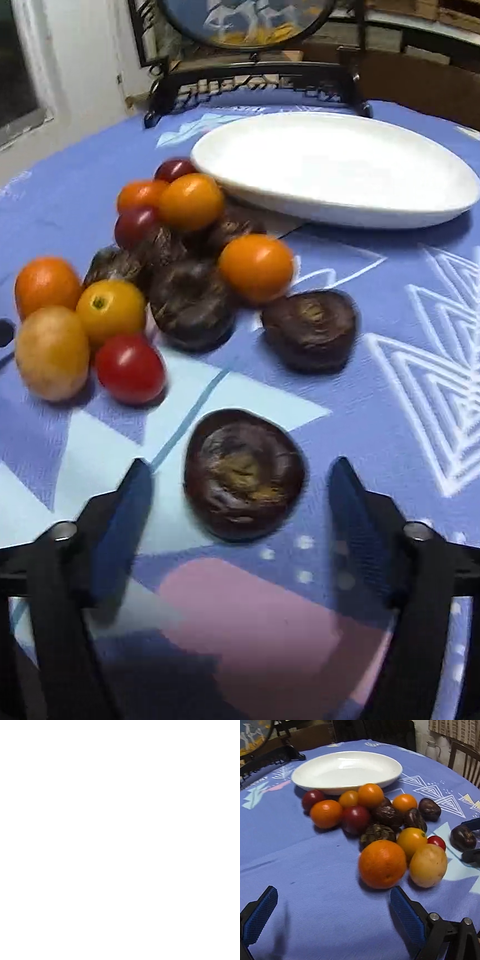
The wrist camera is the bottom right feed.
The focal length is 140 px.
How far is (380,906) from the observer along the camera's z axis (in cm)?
12.3

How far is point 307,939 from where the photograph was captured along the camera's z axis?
9.8 centimetres

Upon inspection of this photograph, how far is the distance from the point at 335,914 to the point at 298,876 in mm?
63

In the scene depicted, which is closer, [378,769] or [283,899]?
[283,899]

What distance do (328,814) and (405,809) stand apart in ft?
0.357

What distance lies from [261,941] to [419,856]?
18.1 cm

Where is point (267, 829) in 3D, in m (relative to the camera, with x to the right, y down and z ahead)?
(-0.157, -0.021, 0.201)

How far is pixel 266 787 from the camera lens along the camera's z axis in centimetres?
32.9

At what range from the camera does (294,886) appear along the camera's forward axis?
0.445ft

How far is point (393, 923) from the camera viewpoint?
0.110 m

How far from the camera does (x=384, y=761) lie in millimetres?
335

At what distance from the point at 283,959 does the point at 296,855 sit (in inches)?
5.05

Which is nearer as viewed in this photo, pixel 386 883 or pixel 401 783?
pixel 386 883

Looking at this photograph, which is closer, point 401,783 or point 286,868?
point 286,868

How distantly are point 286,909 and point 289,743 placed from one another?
0.635 metres

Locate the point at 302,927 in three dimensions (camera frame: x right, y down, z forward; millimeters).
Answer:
(-51, 84, 106)

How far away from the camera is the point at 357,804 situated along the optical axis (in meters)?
0.191

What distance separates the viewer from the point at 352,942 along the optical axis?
9.9cm

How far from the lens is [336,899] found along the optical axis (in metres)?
0.128

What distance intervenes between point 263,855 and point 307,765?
0.905ft

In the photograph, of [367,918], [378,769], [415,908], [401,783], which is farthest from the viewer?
[378,769]

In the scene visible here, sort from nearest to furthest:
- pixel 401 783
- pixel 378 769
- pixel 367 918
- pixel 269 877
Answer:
pixel 367 918
pixel 269 877
pixel 401 783
pixel 378 769

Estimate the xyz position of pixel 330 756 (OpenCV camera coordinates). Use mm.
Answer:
(-76, -254, 362)
